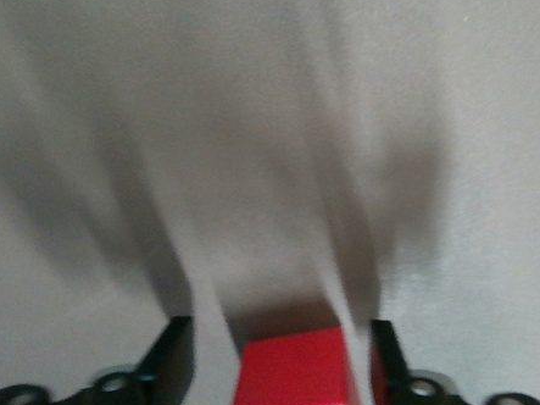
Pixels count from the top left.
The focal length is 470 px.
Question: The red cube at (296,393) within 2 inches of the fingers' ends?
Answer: yep

